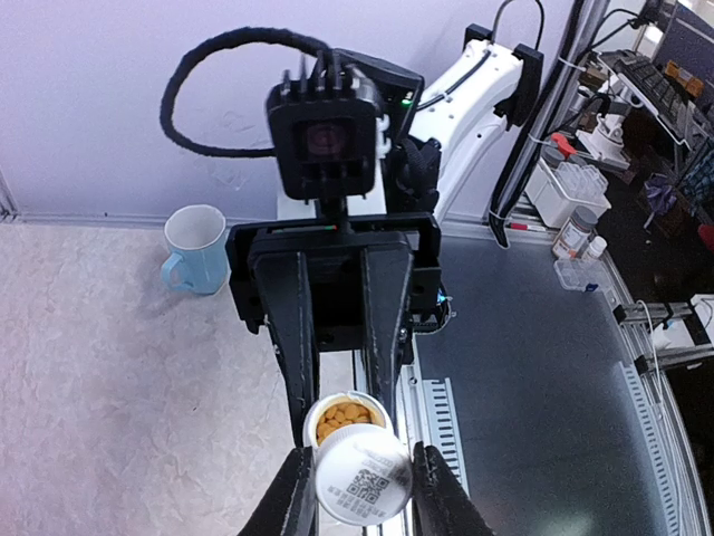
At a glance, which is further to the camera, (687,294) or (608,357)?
(687,294)

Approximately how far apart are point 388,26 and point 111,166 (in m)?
0.52

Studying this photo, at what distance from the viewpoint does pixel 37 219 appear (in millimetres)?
602

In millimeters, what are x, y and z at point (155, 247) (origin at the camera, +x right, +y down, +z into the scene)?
(-330, -35, 584)

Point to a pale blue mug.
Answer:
(192, 248)

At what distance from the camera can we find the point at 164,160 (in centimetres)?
59.9

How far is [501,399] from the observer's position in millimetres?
505

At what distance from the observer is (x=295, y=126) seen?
11.6 centimetres

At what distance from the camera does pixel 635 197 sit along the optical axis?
2.75 m

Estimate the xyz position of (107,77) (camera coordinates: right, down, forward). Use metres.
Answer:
(-0.383, -0.292, 0.469)

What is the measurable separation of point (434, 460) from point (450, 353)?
0.48 m

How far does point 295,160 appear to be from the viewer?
12.9cm

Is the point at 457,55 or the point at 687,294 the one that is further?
the point at 687,294

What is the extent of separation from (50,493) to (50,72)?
1.984 feet

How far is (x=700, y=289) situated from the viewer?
209.0cm

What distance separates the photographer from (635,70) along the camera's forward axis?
0.42m

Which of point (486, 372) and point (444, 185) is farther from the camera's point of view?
point (486, 372)

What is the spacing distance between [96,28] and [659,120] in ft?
2.68
